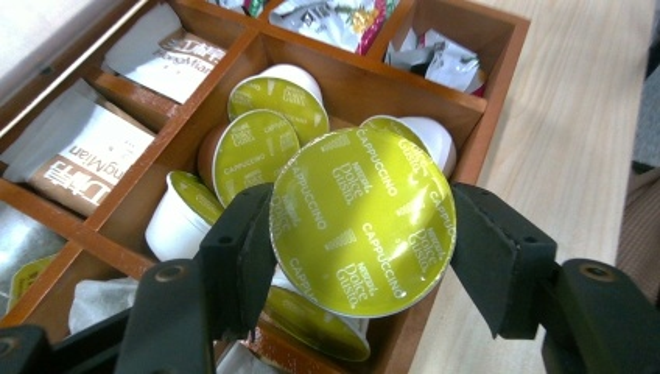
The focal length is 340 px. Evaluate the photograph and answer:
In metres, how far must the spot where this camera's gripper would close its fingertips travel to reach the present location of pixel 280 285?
0.04

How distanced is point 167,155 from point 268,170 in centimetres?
4.5

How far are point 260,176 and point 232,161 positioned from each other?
0.02m

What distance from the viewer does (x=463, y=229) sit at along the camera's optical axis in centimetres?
8.7

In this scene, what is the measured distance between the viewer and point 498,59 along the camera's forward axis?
182 millimetres

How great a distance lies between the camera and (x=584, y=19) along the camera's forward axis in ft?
0.81

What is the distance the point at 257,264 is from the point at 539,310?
60 mm

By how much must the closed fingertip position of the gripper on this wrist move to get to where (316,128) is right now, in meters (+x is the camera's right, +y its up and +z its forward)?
(-0.017, 0.038, 0.063)

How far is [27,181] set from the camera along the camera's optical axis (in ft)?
0.50

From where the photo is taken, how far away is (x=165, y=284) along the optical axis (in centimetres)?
6.3

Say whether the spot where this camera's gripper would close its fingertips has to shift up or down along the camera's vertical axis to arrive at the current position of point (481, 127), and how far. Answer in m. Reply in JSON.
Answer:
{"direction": "up", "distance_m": 0.034}

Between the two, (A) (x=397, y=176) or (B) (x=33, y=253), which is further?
(B) (x=33, y=253)

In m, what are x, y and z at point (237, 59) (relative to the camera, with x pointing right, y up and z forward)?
(-0.047, 0.064, 0.169)

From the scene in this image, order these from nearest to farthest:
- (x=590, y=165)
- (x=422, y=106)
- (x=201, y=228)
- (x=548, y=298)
(x=548, y=298) < (x=201, y=228) < (x=422, y=106) < (x=590, y=165)

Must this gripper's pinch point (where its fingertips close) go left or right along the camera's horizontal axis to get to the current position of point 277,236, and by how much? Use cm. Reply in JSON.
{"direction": "left", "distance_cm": 2.3}

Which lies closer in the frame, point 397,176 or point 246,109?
point 397,176

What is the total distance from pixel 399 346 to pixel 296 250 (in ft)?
0.18

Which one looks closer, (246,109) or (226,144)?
(226,144)

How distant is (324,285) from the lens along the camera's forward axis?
3.22 inches

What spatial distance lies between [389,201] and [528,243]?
0.102 ft

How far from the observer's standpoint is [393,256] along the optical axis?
82mm

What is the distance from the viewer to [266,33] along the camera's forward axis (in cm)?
17.5

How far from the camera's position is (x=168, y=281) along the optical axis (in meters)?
0.06

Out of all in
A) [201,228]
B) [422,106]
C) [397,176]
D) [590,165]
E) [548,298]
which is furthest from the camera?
[590,165]

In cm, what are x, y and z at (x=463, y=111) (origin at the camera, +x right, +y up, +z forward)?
(6.2, 3.5, 15.7)

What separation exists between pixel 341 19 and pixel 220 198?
12.2cm

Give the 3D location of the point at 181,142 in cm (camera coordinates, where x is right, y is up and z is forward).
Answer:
(-6.8, 2.0, 15.5)
